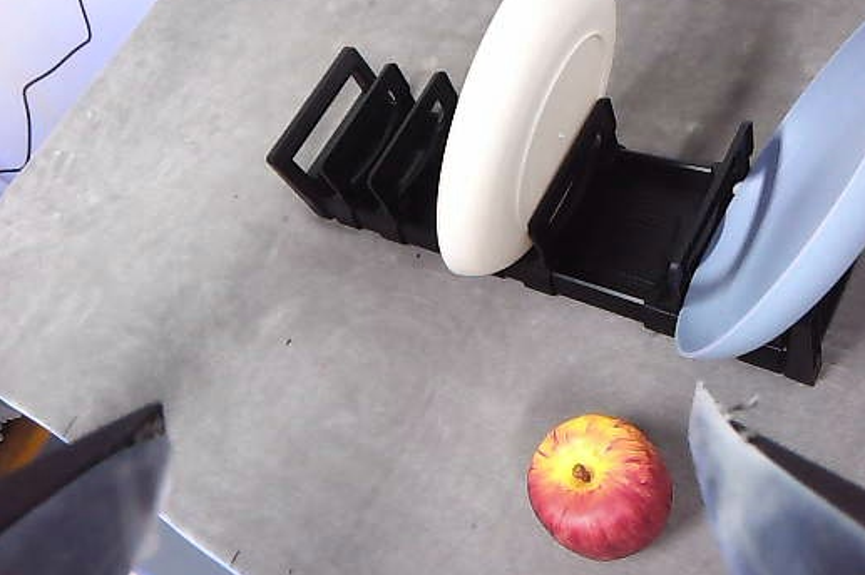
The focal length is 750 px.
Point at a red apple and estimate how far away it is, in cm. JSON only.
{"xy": [601, 485], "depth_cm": 37.5}
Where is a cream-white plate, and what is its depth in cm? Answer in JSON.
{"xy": [526, 107], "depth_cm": 37.2}
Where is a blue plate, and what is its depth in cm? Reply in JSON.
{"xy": [810, 201], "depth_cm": 41.0}
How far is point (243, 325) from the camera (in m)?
0.611
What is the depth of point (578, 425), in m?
0.395
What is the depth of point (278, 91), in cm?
75.1
